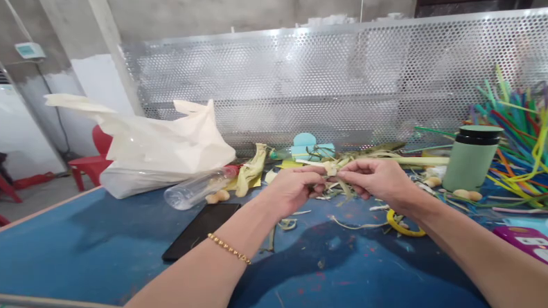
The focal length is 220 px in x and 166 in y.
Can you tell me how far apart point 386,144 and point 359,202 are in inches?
13.75

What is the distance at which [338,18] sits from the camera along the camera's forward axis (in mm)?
1916

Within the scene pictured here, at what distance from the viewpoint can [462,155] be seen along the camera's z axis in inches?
16.45

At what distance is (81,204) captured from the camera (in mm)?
532

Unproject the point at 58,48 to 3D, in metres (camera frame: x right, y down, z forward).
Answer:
(-2.129, -1.386, 2.351)

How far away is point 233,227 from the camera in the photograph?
0.26m

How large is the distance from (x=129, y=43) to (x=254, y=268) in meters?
0.87

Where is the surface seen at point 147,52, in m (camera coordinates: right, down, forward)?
(-0.382, -0.409, 0.700)

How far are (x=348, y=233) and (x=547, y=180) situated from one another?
52.2 centimetres

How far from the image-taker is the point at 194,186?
49.0cm

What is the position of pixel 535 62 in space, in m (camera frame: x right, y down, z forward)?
(0.714, -0.329, 0.548)

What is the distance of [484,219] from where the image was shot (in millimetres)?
327

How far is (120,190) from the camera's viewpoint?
535mm

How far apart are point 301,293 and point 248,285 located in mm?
65

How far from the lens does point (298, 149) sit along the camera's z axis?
69.0 cm

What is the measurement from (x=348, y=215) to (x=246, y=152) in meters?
0.51

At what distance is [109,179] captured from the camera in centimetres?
53.6
